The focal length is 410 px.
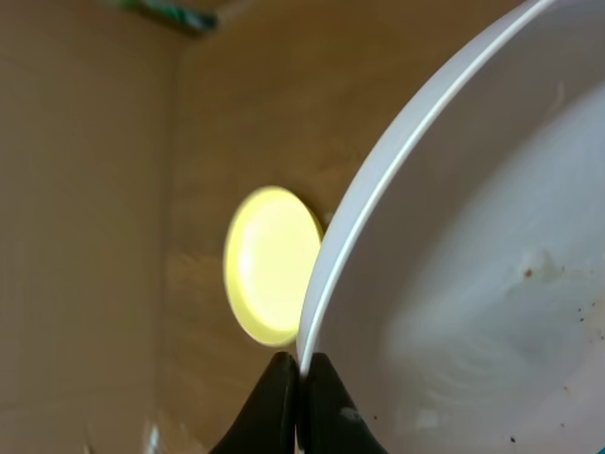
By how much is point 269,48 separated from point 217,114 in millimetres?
141

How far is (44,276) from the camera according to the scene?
61.8 centimetres

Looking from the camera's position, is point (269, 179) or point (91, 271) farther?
point (91, 271)

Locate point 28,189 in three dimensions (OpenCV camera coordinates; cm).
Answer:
(-41.0, -5.5, 60.6)

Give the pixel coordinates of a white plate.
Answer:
[526, 252]

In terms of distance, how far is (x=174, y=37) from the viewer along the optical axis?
30.15 inches

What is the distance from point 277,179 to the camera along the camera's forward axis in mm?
519

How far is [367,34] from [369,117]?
9.1cm

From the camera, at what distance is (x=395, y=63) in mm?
398

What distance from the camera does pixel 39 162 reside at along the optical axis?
0.616 m

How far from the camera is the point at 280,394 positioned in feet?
0.237

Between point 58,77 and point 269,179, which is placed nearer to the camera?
point 269,179

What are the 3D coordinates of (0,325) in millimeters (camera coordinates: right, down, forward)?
(-435, 143, 582)

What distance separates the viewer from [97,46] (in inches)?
26.66

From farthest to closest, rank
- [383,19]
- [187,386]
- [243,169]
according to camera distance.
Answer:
[187,386]
[243,169]
[383,19]

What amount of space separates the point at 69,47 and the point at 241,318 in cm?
51.7

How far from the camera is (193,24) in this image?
0.752 metres

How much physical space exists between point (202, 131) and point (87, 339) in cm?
38.5
